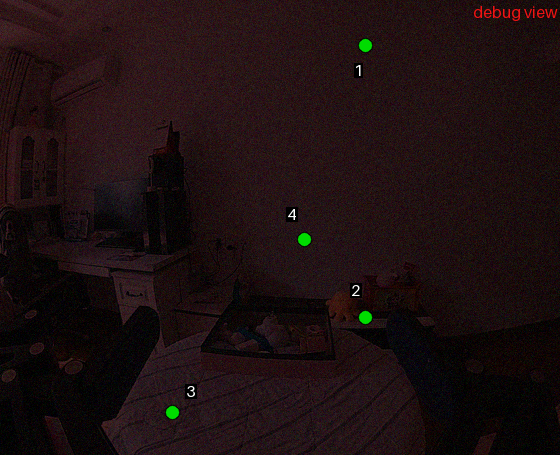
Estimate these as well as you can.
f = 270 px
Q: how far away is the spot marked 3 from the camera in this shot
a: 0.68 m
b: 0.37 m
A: b
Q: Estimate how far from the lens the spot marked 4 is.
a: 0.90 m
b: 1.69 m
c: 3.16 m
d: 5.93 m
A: b
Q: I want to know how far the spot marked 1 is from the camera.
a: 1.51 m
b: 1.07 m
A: a
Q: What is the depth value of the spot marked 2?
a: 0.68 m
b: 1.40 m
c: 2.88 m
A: b
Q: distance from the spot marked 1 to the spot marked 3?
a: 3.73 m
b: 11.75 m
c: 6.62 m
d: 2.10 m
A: d
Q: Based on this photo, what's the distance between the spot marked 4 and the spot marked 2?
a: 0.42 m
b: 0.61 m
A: b
